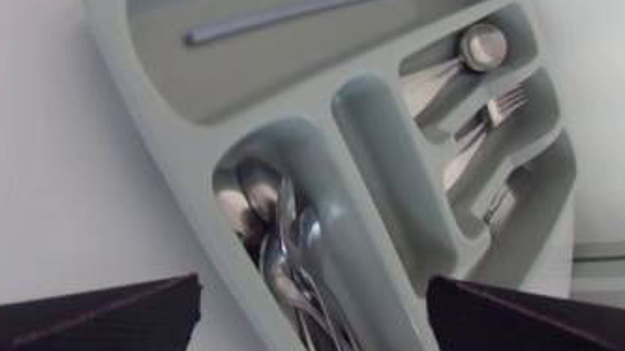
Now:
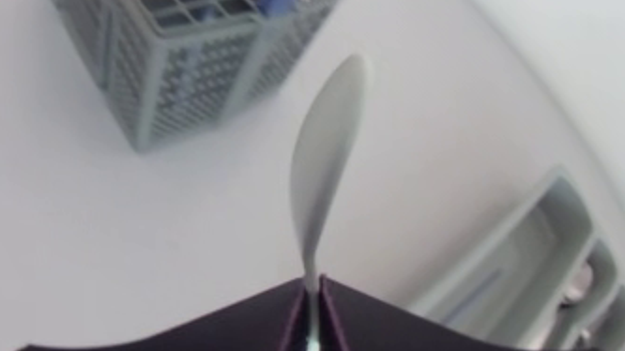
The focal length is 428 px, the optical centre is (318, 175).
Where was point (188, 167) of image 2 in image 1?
out of view
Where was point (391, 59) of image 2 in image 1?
out of view
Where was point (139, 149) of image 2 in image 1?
out of view
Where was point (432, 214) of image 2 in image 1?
out of view
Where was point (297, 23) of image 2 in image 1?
out of view
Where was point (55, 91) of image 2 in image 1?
out of view
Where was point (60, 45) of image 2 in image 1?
out of view
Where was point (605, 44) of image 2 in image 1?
out of view
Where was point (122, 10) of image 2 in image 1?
out of view
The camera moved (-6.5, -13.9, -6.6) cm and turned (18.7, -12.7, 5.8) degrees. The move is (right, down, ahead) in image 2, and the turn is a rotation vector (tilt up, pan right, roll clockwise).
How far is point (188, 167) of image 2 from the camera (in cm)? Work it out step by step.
Match in image 1: out of view, so can't triangulate
Depth: about 29.3 cm
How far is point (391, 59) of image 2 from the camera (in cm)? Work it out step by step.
Match in image 1: out of view, so can't triangulate
Depth: about 45.7 cm
